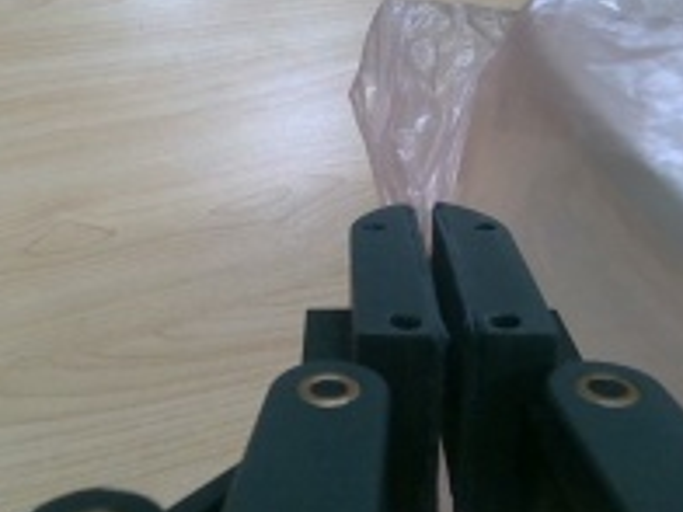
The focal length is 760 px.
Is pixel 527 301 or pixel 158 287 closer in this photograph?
pixel 527 301

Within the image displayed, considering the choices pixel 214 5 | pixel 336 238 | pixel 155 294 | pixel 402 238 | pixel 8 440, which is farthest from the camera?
pixel 214 5

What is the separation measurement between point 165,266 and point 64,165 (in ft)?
0.216

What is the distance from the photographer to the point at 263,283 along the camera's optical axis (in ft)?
0.895

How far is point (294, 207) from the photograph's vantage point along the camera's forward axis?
30.5 centimetres

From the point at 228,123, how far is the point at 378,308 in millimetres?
264

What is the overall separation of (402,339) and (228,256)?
0.206m

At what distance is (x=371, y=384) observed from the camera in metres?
0.072

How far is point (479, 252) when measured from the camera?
0.311 feet

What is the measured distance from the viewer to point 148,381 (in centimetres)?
23.6

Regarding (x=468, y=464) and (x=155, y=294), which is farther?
(x=155, y=294)

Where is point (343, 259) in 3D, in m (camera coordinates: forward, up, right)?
(0.289, -0.001, 0.001)

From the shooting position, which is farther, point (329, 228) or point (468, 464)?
point (329, 228)

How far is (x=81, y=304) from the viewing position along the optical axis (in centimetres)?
25.0

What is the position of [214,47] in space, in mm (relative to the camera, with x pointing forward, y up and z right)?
(376, 105, -64)

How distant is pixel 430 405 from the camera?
0.261ft

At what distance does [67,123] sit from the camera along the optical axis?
0.313 metres

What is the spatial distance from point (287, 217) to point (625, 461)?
0.802 feet

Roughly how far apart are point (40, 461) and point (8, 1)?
0.255m

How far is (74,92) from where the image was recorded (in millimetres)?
328

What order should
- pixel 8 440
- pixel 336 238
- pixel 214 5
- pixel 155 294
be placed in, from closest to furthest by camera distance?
pixel 8 440
pixel 155 294
pixel 336 238
pixel 214 5

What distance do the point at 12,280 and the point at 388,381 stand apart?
207 mm

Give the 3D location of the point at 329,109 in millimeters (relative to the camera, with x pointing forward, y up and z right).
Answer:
(358, 70, -6)
